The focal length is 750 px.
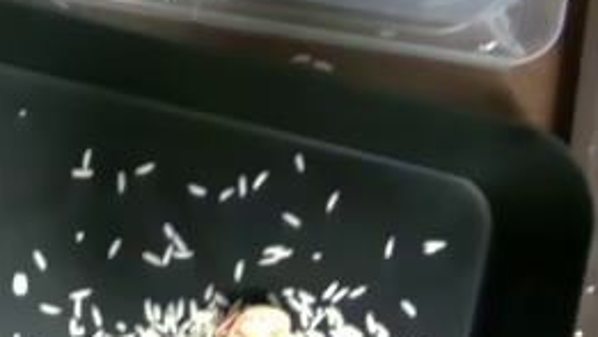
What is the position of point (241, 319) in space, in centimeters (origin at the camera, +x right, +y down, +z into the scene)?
(-1.9, 4.8, 23.8)

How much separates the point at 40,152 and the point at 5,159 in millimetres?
11

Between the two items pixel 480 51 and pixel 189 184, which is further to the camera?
pixel 480 51

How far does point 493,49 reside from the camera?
0.274 m

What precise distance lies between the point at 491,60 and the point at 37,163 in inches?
6.17

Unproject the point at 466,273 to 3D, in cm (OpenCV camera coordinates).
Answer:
(5.4, 3.5, 26.1)

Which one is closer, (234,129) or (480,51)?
(234,129)

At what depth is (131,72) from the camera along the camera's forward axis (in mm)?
231

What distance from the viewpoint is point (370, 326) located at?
0.250 metres

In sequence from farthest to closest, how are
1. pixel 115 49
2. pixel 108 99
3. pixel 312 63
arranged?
pixel 312 63
pixel 108 99
pixel 115 49

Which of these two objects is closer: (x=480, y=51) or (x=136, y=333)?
(x=136, y=333)

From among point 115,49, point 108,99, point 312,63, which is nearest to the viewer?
point 115,49

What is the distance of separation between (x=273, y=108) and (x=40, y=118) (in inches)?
2.99

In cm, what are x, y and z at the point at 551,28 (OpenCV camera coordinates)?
(8.2, -4.6, 27.5)

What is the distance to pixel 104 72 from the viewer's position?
233mm

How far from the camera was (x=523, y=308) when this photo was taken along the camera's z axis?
0.810 feet

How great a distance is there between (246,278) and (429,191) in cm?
6.8

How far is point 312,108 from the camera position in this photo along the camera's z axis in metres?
0.239

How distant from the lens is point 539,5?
0.903 ft

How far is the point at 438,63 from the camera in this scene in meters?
0.270

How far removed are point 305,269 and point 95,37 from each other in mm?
100

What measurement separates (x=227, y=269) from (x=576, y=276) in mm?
101

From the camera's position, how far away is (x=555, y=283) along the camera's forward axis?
0.238 meters
